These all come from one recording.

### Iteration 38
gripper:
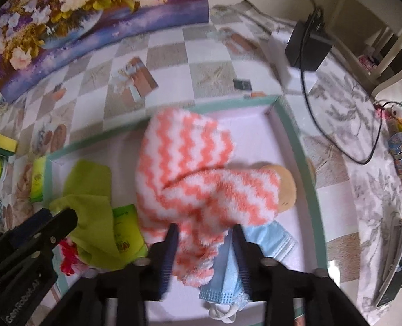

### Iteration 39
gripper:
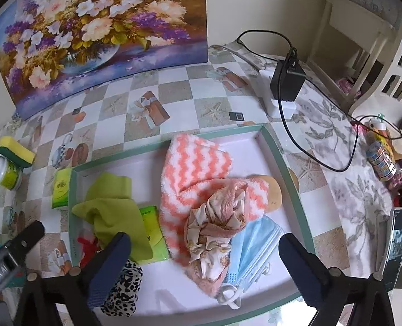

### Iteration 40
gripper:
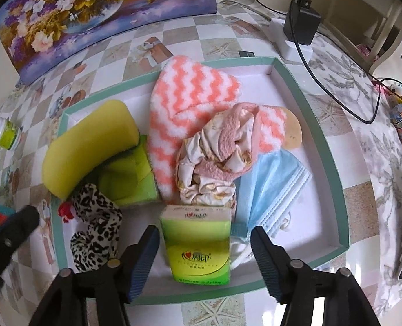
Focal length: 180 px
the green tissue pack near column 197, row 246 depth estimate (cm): 11
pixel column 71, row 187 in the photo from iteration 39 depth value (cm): 21
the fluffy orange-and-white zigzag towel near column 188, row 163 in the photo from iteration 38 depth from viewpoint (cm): 15
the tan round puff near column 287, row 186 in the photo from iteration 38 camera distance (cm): 16
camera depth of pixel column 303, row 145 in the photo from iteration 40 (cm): 17
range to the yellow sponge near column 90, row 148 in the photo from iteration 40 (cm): 12
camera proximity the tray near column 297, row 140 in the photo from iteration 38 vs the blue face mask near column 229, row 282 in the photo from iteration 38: blue face mask
